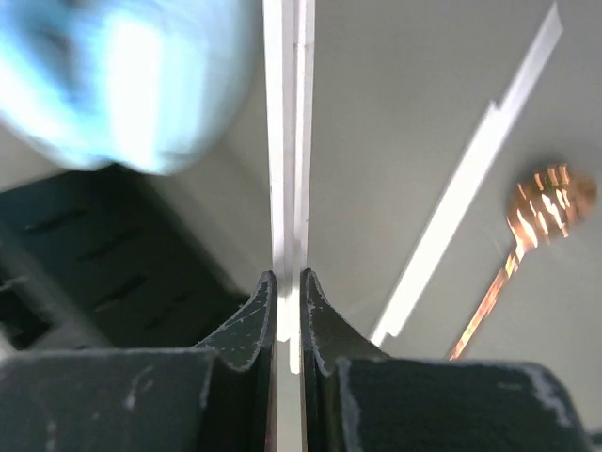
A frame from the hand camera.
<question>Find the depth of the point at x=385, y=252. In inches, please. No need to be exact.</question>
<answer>11 inches</answer>
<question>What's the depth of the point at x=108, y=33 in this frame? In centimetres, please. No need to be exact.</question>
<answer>17 centimetres</answer>
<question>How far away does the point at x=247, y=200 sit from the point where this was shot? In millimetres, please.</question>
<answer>296 millimetres</answer>
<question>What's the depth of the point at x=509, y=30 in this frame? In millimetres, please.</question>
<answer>194 millimetres</answer>
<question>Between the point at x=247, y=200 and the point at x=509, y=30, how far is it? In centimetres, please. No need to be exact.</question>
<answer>20 centimetres</answer>
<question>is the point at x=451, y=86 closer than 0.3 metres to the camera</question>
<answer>yes</answer>
